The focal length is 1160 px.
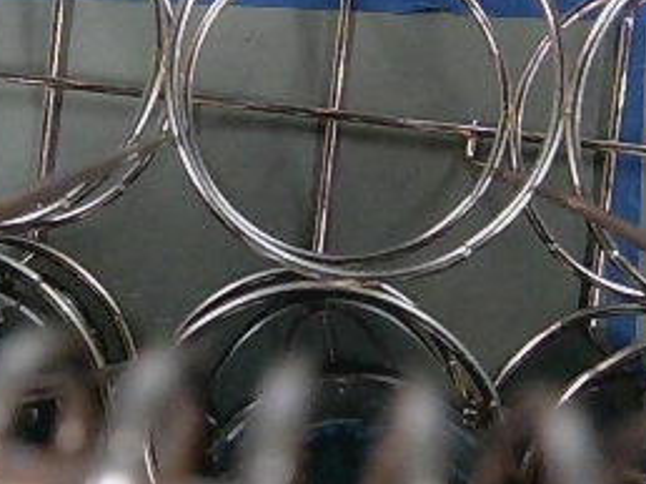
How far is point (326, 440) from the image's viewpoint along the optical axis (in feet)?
0.721

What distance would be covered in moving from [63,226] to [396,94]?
111mm

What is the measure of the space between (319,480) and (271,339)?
0.458 ft

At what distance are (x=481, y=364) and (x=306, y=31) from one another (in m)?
0.117

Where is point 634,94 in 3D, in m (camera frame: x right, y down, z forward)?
(0.097, -0.046, 0.364)

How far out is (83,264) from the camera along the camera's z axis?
14.08 inches

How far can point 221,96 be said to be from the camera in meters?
0.358

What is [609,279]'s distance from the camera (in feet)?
1.187

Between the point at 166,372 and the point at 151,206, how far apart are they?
0.477ft

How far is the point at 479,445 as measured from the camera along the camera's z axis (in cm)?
23.6

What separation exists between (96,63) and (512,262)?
0.143 metres

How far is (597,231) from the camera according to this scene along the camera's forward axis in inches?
14.19

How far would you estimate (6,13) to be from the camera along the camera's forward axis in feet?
1.162

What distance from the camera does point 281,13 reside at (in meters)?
0.358

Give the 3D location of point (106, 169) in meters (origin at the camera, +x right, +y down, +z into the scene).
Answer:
(-0.066, -0.022, 0.351)

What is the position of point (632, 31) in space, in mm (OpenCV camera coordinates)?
(96, -66, 362)

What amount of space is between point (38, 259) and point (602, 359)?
0.581 feet

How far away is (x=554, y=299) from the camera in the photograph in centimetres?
36.4
